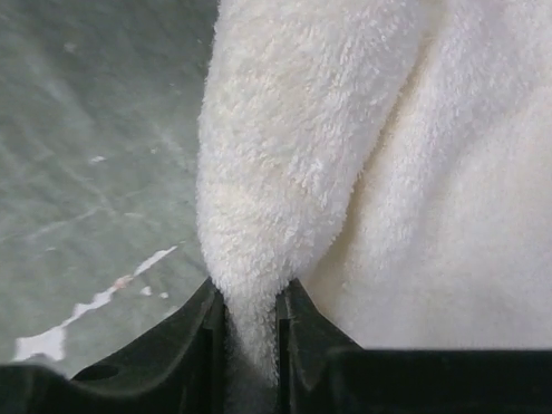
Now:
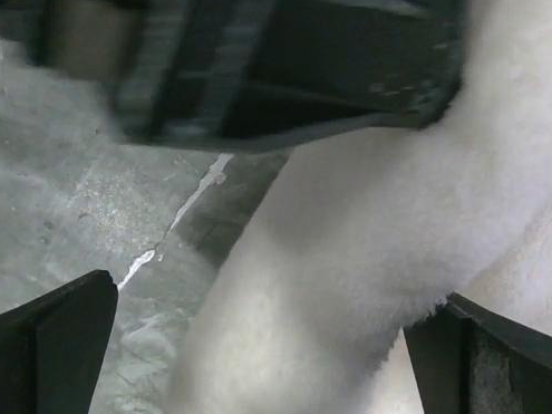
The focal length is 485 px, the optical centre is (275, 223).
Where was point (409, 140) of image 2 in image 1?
moved
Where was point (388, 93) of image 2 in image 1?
moved
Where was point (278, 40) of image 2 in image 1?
moved
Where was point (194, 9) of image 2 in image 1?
moved
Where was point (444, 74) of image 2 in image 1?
moved
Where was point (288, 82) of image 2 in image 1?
moved
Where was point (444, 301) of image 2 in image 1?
on the gripper
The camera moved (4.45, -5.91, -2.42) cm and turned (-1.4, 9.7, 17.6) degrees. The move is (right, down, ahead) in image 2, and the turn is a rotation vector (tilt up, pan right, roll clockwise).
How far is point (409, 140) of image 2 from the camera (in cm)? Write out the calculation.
Match in image 1: it moved, so can't triangulate
Depth ≈ 11.6 cm
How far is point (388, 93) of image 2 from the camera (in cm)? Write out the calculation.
Match in image 1: it moved, so can't triangulate
Depth ≈ 9.4 cm
